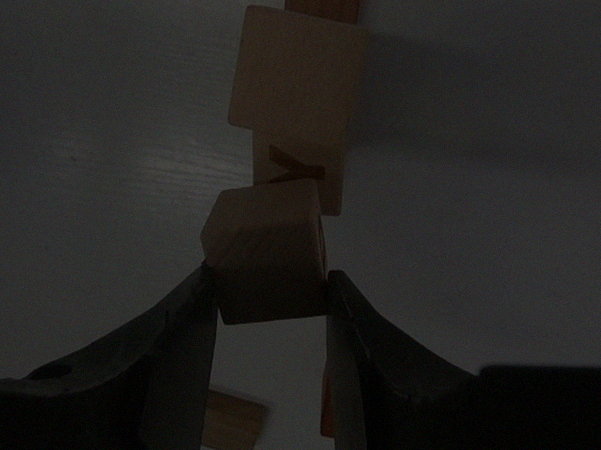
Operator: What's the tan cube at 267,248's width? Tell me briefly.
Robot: About 32 mm across.
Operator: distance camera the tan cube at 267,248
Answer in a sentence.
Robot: It's roughly 133 mm from the lens.
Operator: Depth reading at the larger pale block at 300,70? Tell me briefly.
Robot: Estimated at 126 mm.
